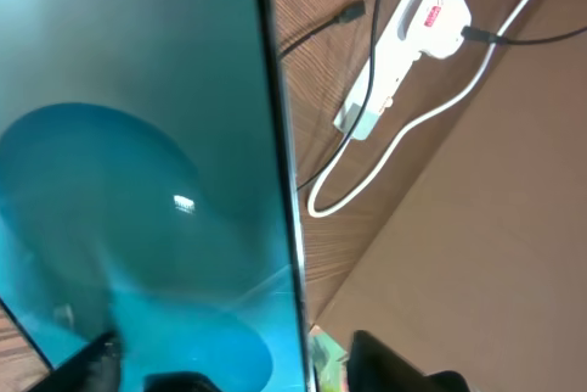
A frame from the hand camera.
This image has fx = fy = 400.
[request] Tell me the distance from the viewpoint to the phone. I need it in m.
[reply] 0.069 meters
[request] how much to nudge the hand left or right for the phone
I need it in m.
[reply] Left 0.029 meters
[request] Is the phone higher or lower than the gripper's aim point in the wrist camera, and by what distance, in m?
[reply] Up 0.057 meters
